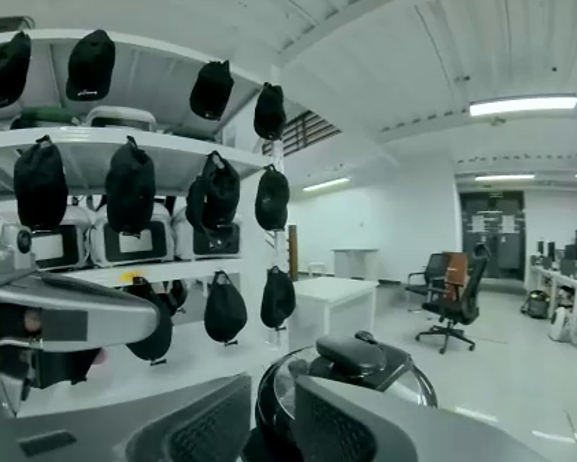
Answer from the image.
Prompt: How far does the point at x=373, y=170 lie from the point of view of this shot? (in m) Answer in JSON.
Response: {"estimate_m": 4.55}

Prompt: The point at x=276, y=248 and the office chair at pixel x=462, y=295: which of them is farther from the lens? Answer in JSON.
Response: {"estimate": "office chair at pixel x=462, y=295"}

